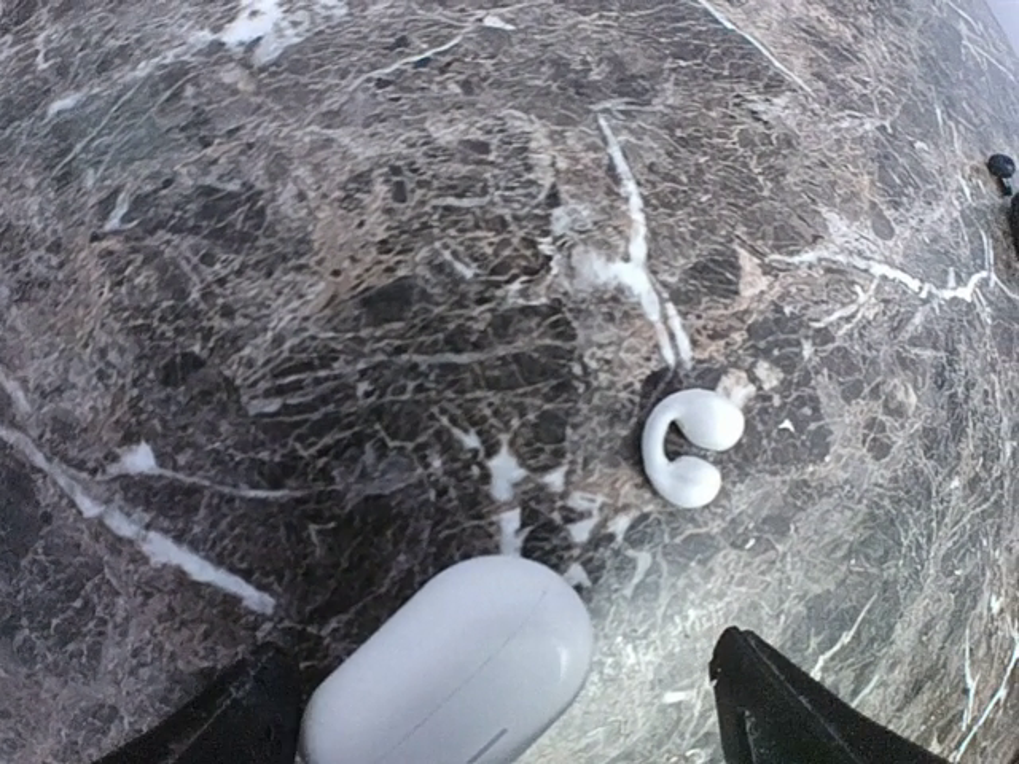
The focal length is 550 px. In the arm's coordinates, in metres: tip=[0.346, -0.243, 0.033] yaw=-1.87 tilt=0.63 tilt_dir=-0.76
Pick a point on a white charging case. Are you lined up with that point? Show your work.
White charging case: at (462, 680)
Spot straight below the gripper: (509, 673)
Gap right in the picture ≈ -0.009 m
Gap up in the picture ≈ 0.000 m
Picture right, in the arm's axes = (cos(yaw), sin(yaw)) = (cos(-1.87), sin(-1.87)) = (-0.295, -0.956)
Picture up, in the arm's axes = (-sin(yaw), cos(yaw)) = (0.956, -0.295)
Move = gap right · picture right + gap up · picture up = -0.009 · (-0.295, -0.956) + 0.000 · (0.956, -0.295) = (0.003, 0.009) m
New position = tip + move = (0.346, -0.243) + (0.003, 0.009) = (0.349, -0.234) m
Length of the move = √(0.003² + 0.009²) = 0.009 m
Lined up (within 0.02 m)? 0.009 < 0.02, so yes
